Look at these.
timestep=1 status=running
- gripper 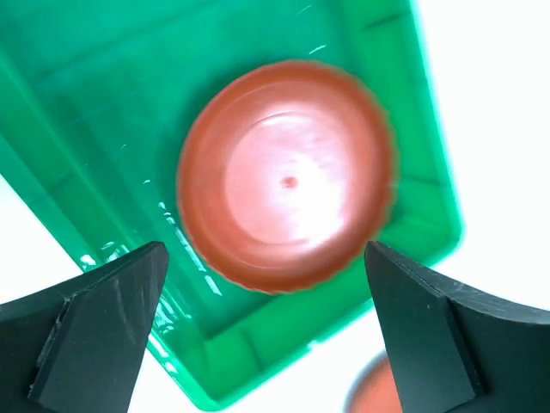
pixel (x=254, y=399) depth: 32.5 centimeters.
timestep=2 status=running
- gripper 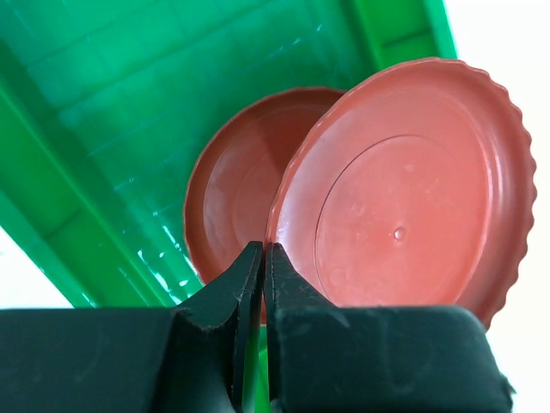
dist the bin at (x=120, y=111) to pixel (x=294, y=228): 14.0 centimeters.
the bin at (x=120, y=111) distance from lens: 20.8 centimeters.
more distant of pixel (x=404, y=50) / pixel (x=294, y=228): Pixel (x=404, y=50).
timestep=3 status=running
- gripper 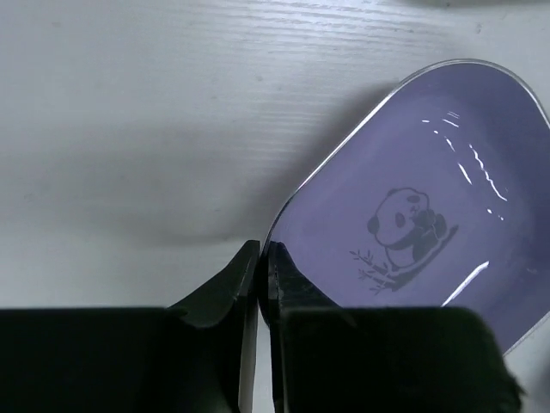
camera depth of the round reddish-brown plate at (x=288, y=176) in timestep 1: 26.5 centimeters.
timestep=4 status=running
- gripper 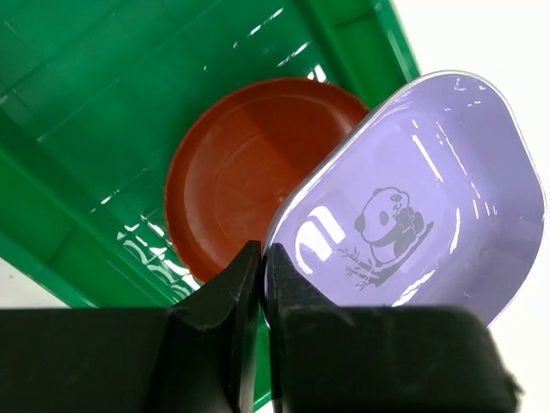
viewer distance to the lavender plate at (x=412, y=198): 17.2 centimeters.
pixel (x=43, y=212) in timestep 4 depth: 20.8 centimeters.
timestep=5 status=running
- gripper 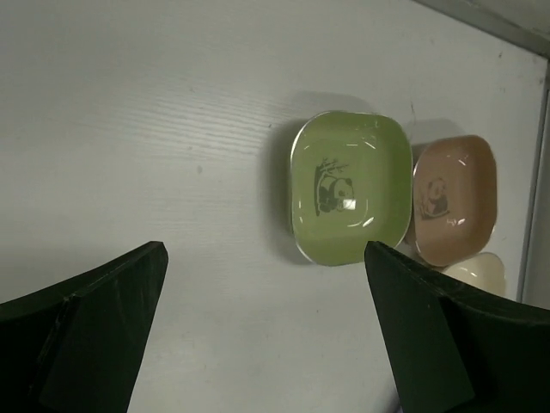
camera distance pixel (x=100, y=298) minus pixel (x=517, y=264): -41.4 centimeters.
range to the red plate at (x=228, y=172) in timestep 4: 24.5 centimeters.
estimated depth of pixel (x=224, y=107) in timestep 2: 22.0 centimeters.
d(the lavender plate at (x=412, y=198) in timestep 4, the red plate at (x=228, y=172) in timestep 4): 13.0 centimeters.
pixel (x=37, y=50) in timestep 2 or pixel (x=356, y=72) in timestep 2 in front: Pixel (x=37, y=50) in timestep 2.
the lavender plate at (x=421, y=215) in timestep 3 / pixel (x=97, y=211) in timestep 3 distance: 16.0 centimeters.
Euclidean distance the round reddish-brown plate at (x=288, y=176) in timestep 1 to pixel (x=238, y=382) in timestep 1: 15.7 centimeters.
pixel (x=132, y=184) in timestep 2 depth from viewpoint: 22.1 centimeters.
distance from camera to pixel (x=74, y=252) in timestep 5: 25.2 centimeters.
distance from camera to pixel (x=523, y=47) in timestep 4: 28.4 centimeters.
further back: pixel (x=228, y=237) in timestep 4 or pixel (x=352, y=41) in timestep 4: Pixel (x=228, y=237) in timestep 4.
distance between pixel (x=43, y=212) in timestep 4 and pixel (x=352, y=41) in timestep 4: 22.2 centimeters.
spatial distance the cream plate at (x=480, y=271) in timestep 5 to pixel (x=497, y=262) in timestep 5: 2.3 centimeters.
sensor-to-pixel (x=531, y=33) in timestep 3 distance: 15.5 centimeters.
